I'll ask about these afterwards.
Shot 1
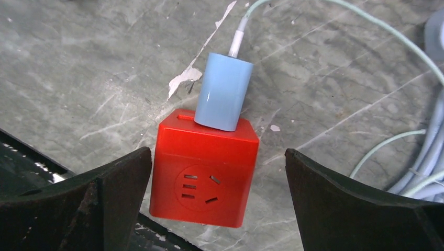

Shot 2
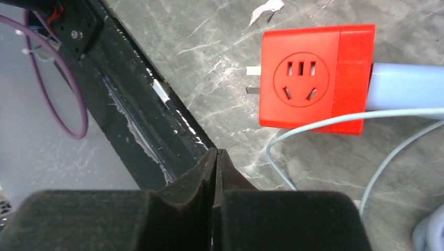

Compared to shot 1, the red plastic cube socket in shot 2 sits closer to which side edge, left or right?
right

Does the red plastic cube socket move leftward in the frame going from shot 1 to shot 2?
no

